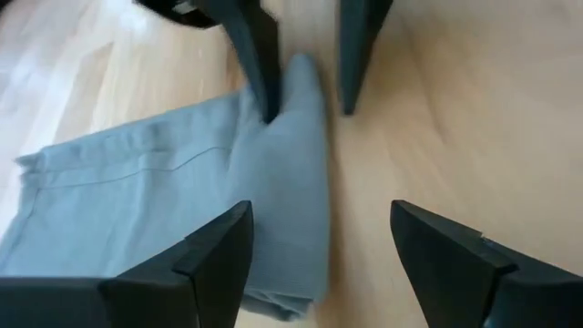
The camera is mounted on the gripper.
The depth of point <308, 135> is 15.1cm.
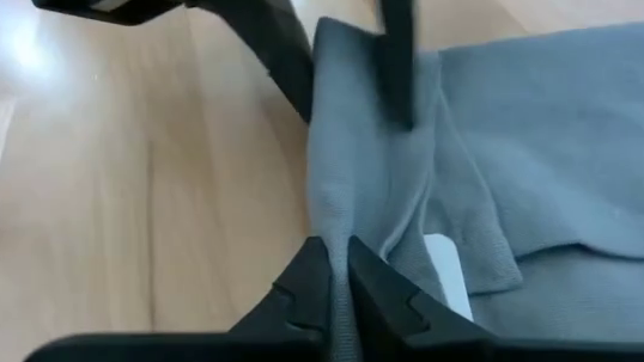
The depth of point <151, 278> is 12.3cm.
